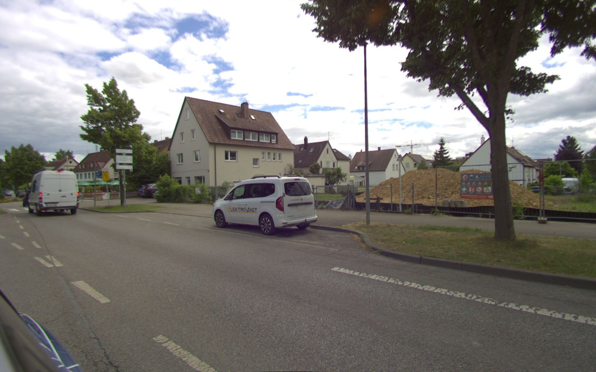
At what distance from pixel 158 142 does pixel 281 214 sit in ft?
236

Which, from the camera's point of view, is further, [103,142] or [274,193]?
[103,142]

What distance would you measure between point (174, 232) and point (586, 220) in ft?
44.6

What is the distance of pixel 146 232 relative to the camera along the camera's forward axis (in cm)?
1061

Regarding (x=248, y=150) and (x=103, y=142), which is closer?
(x=103, y=142)

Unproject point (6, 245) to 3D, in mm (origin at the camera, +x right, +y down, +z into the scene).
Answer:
(-7842, 1610, 8479)

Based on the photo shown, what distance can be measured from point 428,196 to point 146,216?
1880 centimetres

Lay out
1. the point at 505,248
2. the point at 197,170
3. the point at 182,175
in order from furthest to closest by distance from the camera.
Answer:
the point at 182,175 > the point at 197,170 > the point at 505,248

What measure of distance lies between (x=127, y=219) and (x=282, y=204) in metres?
10.3

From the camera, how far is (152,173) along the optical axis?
41.0 meters

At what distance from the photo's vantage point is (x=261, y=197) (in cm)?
990

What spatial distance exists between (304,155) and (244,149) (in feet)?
60.2

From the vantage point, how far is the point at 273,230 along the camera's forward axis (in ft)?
31.2

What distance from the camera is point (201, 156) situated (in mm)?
37376

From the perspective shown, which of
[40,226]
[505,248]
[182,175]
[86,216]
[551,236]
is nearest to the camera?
[505,248]

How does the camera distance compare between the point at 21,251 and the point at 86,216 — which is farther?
the point at 86,216

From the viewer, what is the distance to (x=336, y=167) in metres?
56.7

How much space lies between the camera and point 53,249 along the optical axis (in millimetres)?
7969

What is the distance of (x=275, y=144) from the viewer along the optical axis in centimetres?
4371

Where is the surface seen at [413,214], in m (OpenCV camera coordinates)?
(5.12, 1.22, 13.17)

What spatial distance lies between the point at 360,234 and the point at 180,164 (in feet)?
122

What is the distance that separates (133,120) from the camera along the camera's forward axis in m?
24.1

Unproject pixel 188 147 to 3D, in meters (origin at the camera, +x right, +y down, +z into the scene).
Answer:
(-13.46, -4.68, 39.70)
